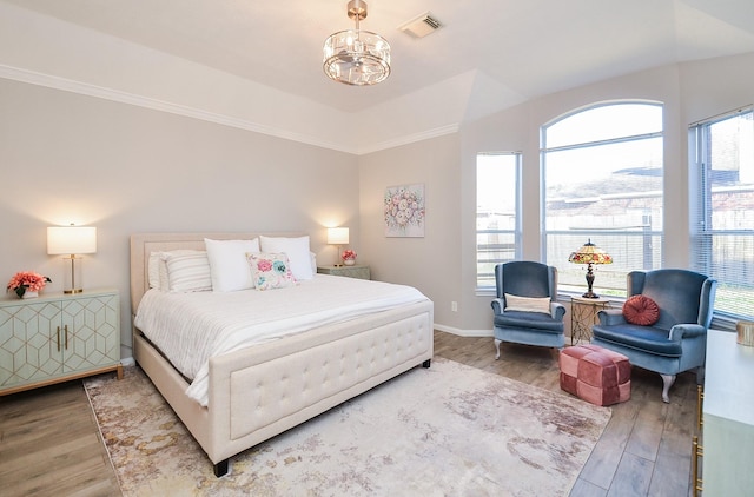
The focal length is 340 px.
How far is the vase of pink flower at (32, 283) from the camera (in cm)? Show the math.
Endpoints: (8, 282), (51, 282)
Actual span ≈ 32.9 cm
Span in the image = 51 - 8 = 43 px
Distance from the camera = focal length × actual span / span in the image = 340 × 32.9 / 43 = 260.1 cm
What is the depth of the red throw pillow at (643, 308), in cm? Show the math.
Endpoints: (621, 310), (660, 310)
Actual span ≈ 33.7 cm
Span in the image = 660 - 621 = 39 px
Distance from the camera = focal length × actual span / span in the image = 340 × 33.7 / 39 = 293.8 cm
